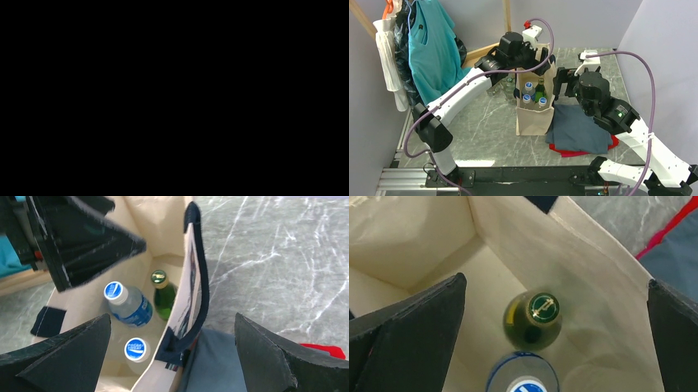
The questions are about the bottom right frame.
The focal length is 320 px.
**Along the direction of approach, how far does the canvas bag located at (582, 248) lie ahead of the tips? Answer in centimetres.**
7.6 centimetres along the approach axis.

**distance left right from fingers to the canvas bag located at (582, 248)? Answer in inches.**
That's 0.6 inches to the right.

